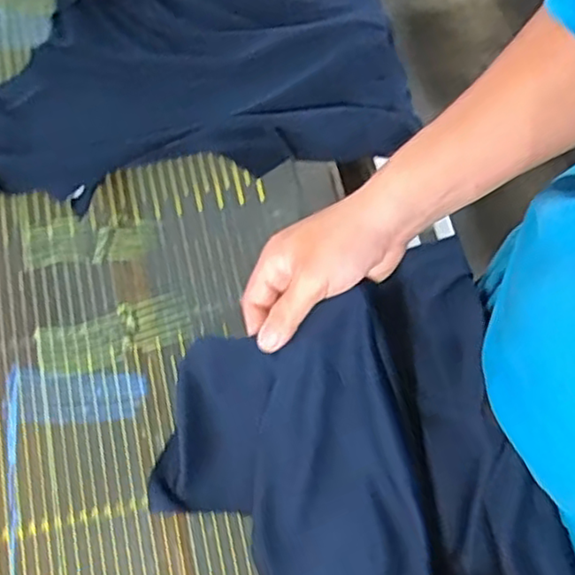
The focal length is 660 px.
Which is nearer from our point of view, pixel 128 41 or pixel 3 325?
pixel 3 325

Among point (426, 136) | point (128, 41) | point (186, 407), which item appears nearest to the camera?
point (426, 136)

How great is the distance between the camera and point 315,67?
25.19 inches

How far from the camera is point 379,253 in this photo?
46.6cm

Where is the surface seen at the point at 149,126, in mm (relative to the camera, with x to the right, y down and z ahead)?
(-134, -155, 648)

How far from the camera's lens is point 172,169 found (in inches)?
25.11

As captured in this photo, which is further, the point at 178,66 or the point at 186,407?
the point at 178,66

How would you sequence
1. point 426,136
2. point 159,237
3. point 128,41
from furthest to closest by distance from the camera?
1. point 128,41
2. point 159,237
3. point 426,136

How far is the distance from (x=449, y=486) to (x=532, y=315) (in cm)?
17.7

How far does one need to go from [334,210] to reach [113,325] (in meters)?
0.237

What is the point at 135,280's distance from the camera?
0.602 meters

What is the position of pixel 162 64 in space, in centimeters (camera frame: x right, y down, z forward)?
(-12.5, -22.3, 66.9)

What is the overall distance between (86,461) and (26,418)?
6.3 cm

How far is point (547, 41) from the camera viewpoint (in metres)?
0.432

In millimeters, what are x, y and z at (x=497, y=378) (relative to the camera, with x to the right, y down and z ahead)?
(153, 66, 472)

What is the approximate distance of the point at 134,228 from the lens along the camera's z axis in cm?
61.9

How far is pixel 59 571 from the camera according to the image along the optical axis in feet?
1.682

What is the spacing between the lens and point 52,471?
540 millimetres

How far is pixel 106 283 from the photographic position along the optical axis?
60.0 centimetres

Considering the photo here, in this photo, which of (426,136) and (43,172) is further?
(43,172)

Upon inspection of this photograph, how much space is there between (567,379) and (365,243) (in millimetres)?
157

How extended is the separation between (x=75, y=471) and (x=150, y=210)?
9.59 inches

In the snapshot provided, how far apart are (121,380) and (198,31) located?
0.366 metres
